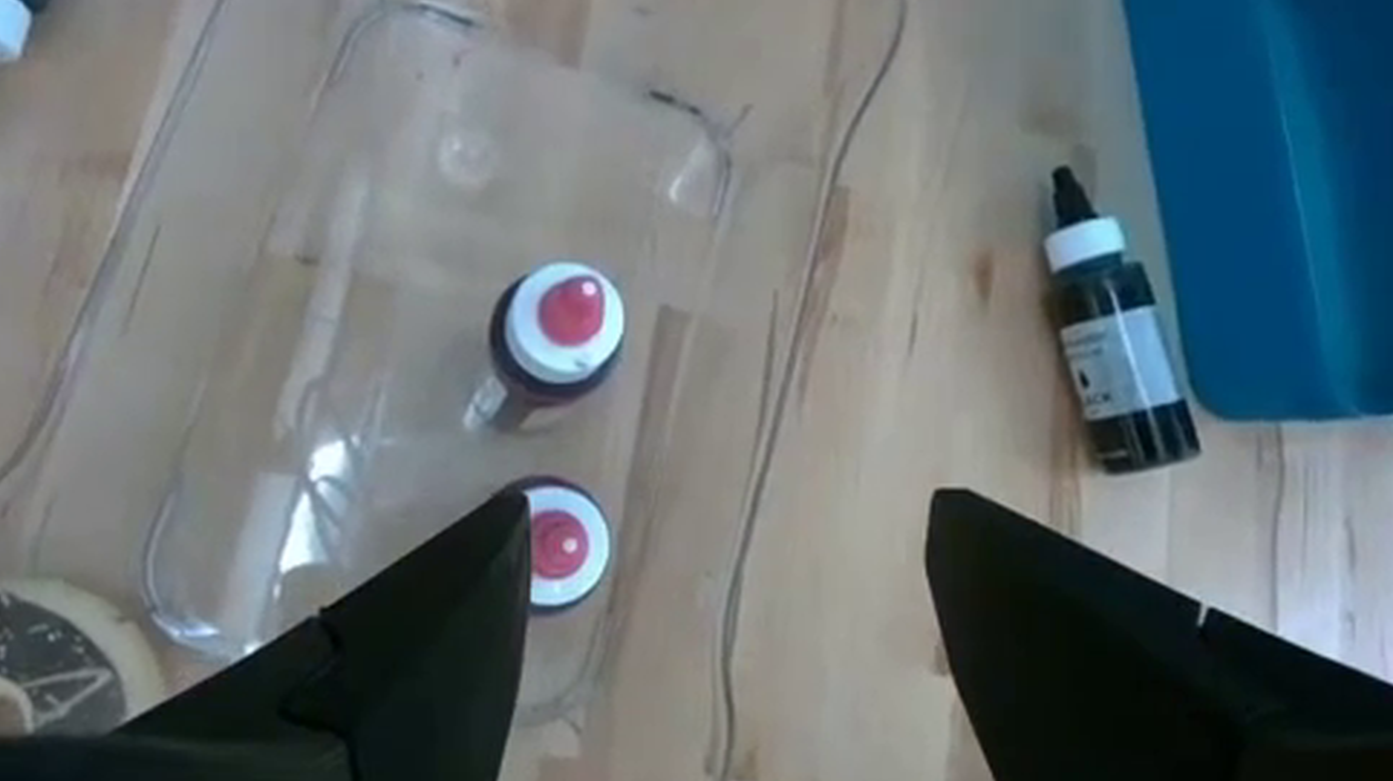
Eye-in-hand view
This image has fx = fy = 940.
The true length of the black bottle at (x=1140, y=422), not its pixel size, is 120 millimetres.
